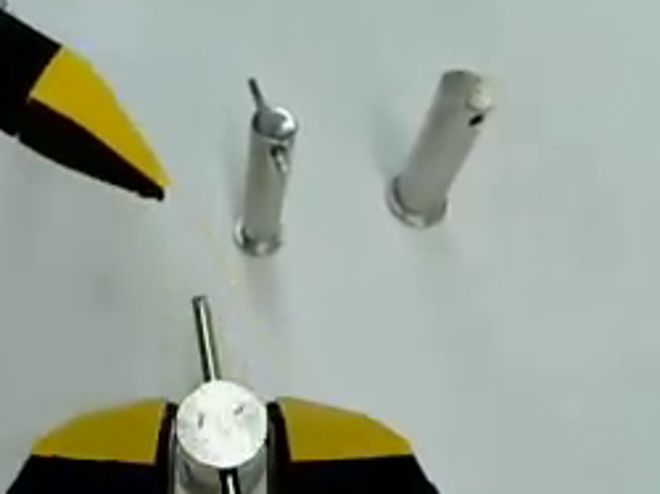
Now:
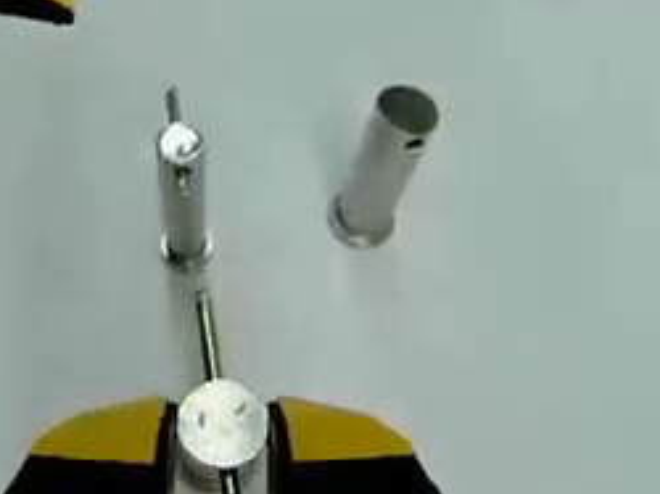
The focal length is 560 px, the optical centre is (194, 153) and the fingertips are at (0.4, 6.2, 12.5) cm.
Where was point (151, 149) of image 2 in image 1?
[245, 130]
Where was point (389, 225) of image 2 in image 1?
[442, 206]
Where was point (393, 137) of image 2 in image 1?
[456, 116]
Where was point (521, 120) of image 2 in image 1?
[546, 107]
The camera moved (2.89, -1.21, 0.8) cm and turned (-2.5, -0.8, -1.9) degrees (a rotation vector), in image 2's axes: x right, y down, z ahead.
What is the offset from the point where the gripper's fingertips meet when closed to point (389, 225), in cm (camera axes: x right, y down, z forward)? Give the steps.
Match in image 1: (442, 206)
Lens distortion: too large to triangulate
Estimated depth ≈ 19.8 cm
Right of the camera ≈ 7.2 cm
Down from the camera ≈ 2.7 cm
Offset = (right, down, depth) - fingertips = (7.2, 2.7, 19.8) - (0.4, 6.2, 12.5) = (6.8, -3.5, 7.3) cm
Between the fingers? no
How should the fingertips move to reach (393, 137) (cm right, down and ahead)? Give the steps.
Match in image 1: (456, 116)
Lens distortion: too large to triangulate
Estimated depth ≈ 15.7 cm
Right of the camera ≈ 5.8 cm
Down from the camera ≈ -0.5 cm
Offset = (right, down, depth) - fingertips = (5.8, -0.5, 15.7) - (0.4, 6.2, 12.5) = (5.4, -6.7, 3.2) cm
Between the fingers? no
